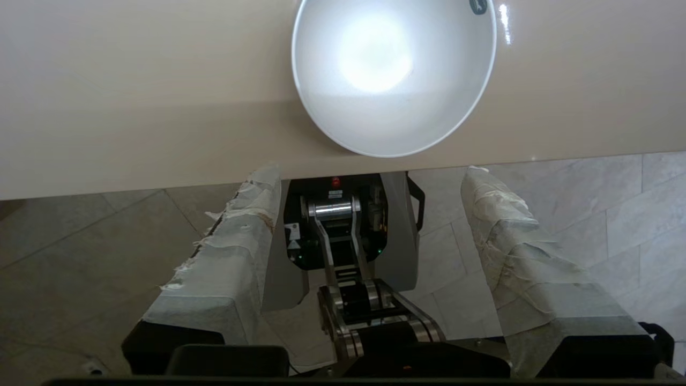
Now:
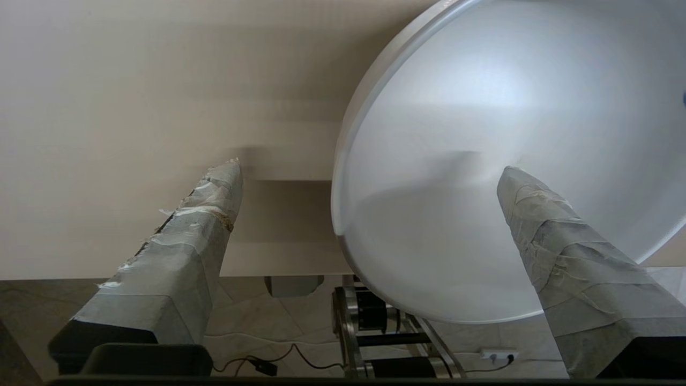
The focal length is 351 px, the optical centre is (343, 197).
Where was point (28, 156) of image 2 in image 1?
[89, 94]
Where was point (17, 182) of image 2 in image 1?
[80, 114]
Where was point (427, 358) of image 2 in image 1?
[407, 321]
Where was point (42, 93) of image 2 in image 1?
[103, 47]
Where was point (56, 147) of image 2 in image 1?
[108, 86]
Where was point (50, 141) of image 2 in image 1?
[105, 82]
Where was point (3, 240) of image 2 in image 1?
[64, 163]
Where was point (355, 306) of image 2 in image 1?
[340, 302]
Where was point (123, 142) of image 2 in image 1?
[154, 81]
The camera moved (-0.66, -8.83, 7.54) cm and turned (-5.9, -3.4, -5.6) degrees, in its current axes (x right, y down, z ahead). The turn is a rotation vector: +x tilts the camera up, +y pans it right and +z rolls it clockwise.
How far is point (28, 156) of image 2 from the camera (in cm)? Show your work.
Match in image 1: (89, 94)
Lens distortion: small
Without the rotation = (89, 94) rotated by (5.9, 3.4, 5.6) degrees = (123, 35)
Disparity in y = 35 − 156 = -121 px
Pixels from centre = 35 − 197 = -162 px
Depth = (focal length × move down − pixels from centre × move ahead) ÷ disparity = (351 × (-8.83) − (-162) × 7.54) ÷ (-121) = (-3099.33 − (-1221.48)) ÷ (-121) = -1877.85 ÷ (-121) = 15.5 cm
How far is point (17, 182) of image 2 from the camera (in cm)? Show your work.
Match in image 1: (80, 114)
Lens distortion: small
Without the rotation = (80, 114) rotated by (5.9, 3.4, 5.6) degrees = (114, 55)
Disparity in y = 55 − 182 = -127 px
Pixels from centre = 55 − 197 = -142 px
Depth = (focal length × move down − pixels from centre × move ahead) ÷ disparity = (351 × (-8.83) − (-142) × 7.54) ÷ (-127) = (-3099.33 − (-1070.68)) ÷ (-127) = -2028.65 ÷ (-127) = 16.0 cm
